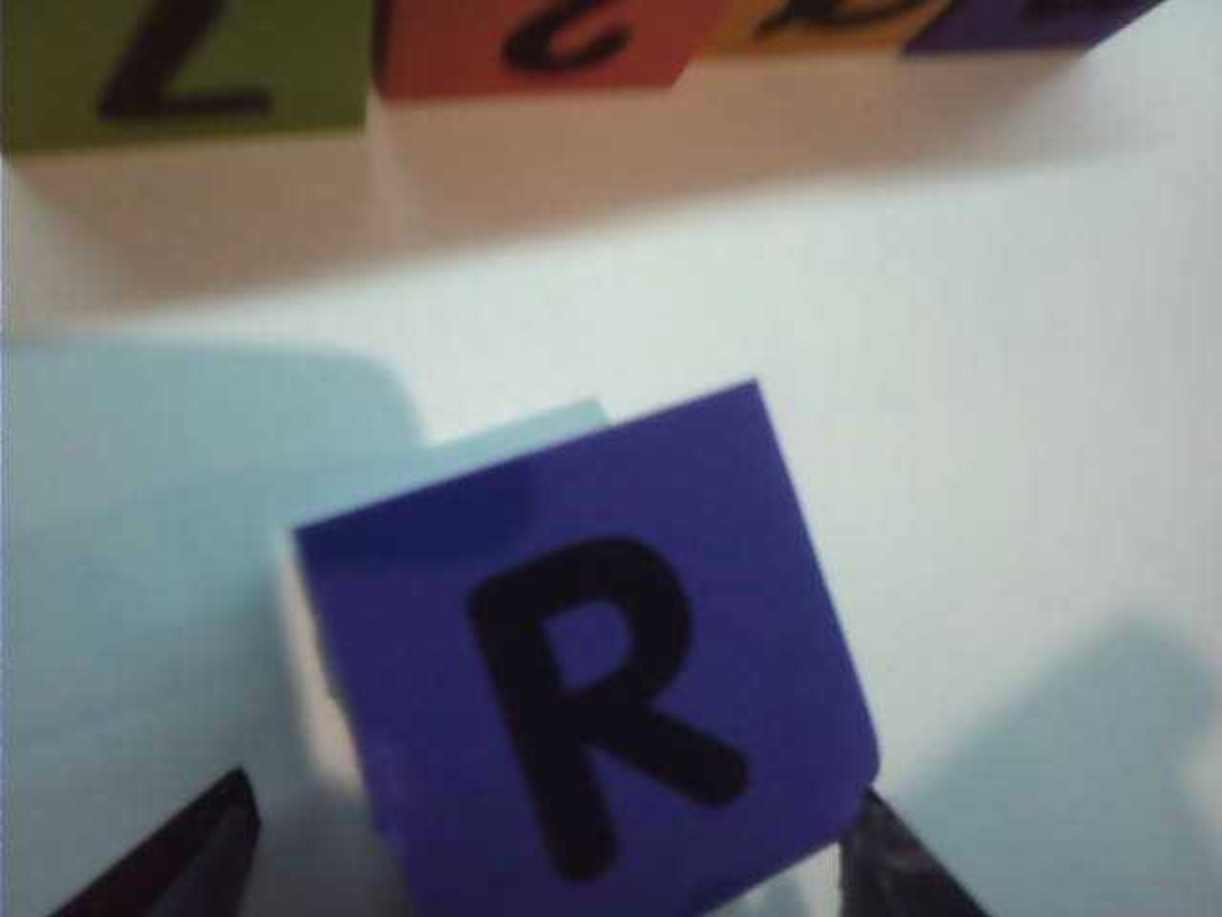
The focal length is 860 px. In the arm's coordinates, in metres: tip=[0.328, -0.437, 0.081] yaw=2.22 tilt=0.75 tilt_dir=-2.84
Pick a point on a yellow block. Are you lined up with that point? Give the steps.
Yellow block: at (778, 29)
Going straight down, the gripper lands at: (542, 808)
Gap right in the picture ≈ 0.042 m
Gap up in the picture ≈ 0.124 m
Picture right, in the arm's axes = (cos(yaw), sin(yaw)) = (cos(2.22), sin(2.22)) = (-0.605, 0.797)
Picture up, in the arm's axes = (-sin(yaw), cos(yaw)) = (-0.797, -0.605)
Move = gap right · picture right + gap up · picture up = 0.042 · (-0.605, 0.797) + 0.124 · (-0.797, -0.605) = (-0.124, -0.042) m
Target = tip + move = (0.328, -0.437) + (-0.124, -0.042) = (0.204, -0.479) m
Length of the move = √((-0.124)² + (-0.042)²) = 0.131 m
Lined up (within 0.02 m)? 0.131 ≥ 0.02, so no
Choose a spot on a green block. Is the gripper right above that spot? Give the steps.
Green block: at (100, 71)
Going straight down, the gripper lands at: (542, 808)
Gap right in the picture ≈ -0.056 m
Gap up in the picture ≈ 0.085 m
Picture right, in the arm's axes = (cos(yaw), sin(yaw)) = (cos(2.22), sin(2.22)) = (-0.605, 0.797)
Picture up, in the arm's axes = (-sin(yaw), cos(yaw)) = (-0.797, -0.605)
Move = gap right · picture right + gap up · picture up = -0.056 · (-0.605, 0.797) + 0.085 · (-0.797, -0.605) = (-0.034, -0.096) m
Target = tip + move = (0.328, -0.437) + (-0.034, -0.096) = (0.294, -0.533) m
Length of the move = √((-0.034)² + (-0.096)²) = 0.102 m
Lined up (within 0.02 m)? 0.102 ≥ 0.02, so no
